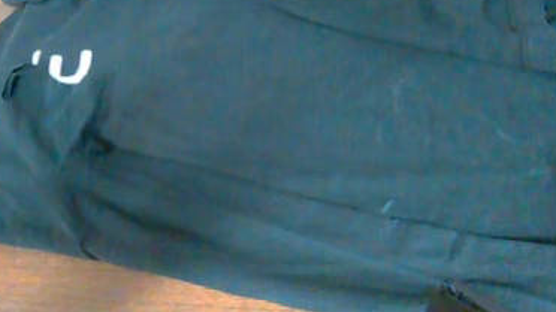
depth of the spot at (192, 181) ... 16.7 inches
depth reading for the spot at (171, 103) ... 18.5 inches
the spot at (198, 111) z distance from camera ... 18.1 inches
the spot at (56, 45) or the spot at (325, 84) farther away ... The spot at (56, 45)
range to the spot at (160, 217) ... 16.3 inches
the spot at (340, 79) → the spot at (160, 217) length ... 7.8 inches
the spot at (340, 79) camera distance ... 17.3 inches
3D dist the spot at (325, 84) to the spot at (198, 111) ... 4.8 inches
